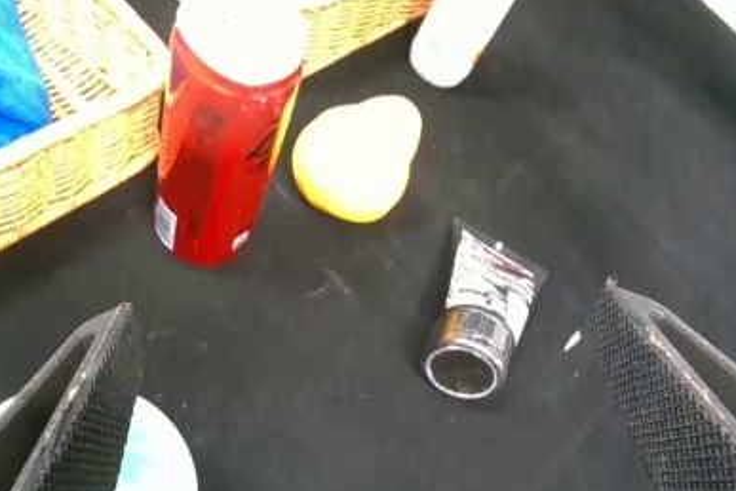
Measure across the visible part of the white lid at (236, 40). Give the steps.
True size: about 4.9 cm
Endpoints: (185, 40), (305, 40)
Apparent size = 305 - 185 = 120 px
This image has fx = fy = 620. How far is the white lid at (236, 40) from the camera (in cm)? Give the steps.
Depth = focal length * true size / apparent size = 620 * 4.9 / 120 = 25.3 cm
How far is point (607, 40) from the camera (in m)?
0.58
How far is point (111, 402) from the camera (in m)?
0.10
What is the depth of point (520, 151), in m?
0.48
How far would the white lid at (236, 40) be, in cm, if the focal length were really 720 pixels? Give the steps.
Depth = focal length * true size / apparent size = 720 * 4.9 / 120 = 29.4 cm
